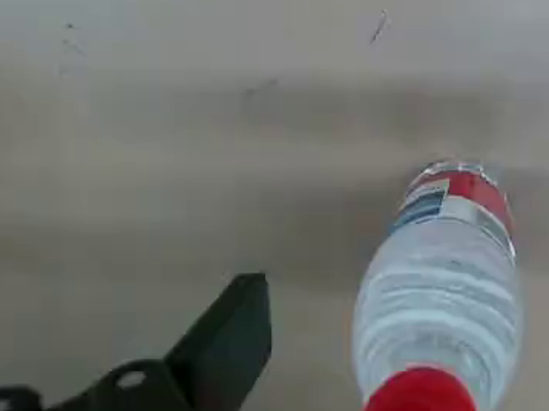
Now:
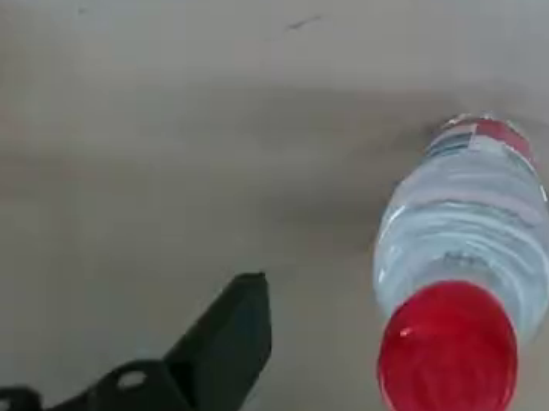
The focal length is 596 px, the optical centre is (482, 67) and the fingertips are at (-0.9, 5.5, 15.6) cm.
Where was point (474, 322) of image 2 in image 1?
out of view
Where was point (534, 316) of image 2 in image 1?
[497, 391]
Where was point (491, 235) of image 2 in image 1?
[460, 313]
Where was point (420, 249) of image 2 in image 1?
[394, 324]
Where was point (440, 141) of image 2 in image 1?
[415, 201]
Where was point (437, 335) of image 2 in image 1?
out of view
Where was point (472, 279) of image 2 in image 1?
[439, 363]
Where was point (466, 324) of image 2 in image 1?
out of view
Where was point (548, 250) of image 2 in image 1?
[513, 320]
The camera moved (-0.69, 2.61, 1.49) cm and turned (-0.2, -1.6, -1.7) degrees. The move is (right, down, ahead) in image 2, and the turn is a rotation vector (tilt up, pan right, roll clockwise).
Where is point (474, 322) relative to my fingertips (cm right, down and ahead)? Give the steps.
Match in image 1: out of view, so can't triangulate
Estimated depth ≈ 14.0 cm
Right of the camera = (x − centre x) × depth ÷ focal length = (474 − 482) × 14.0 ÷ 596 = -0.2 cm
Down from the camera = (y − centre y) × depth ÷ focal length = (322 − 67) × 14.0 ÷ 596 = 6.0 cm
From the fingertips = (right, down, depth) − fingertips = (-0.2, 6.0, 14.0) − (-0.9, 5.5, 15.6) = (0.7, 0.5, -1.6) cm
Between the fingers? yes
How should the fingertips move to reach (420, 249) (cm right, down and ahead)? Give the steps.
Match in image 1: (394, 324)
Lens distortion: small
Without the rotation = (394, 324) rotated by (0.2, 1.6, 1.7) degrees = (404, 318)
Disparity in y = 318 − 249 = 69 px
Pixels from centre = 318 − 67 = 251 px
Depth = (focal length × move down − pixels from centre × move ahead) ÷ disparity = (596 × 2.61 − 251 × 1.49) ÷ 69 = (1555.56 − 373.99) ÷ 69 = 1181.57 ÷ 69 = 17.1 cm
Right of the camera = (x − centre x) × depth ÷ focal length = (420 − 482) × 17.1 ÷ 596 = -1.8 cm
Down from the camera = (y − centre y) × depth ÷ focal length = (249 − 67) × 17.1 ÷ 596 = 5.2 cm
From the fingertips = (right, down, depth) − fingertips = (-1.8, 5.2, 17.1) − (-0.9, 5.5, 15.6) = (-0.9, -0.3, 1.5) cm
Between the fingers? no
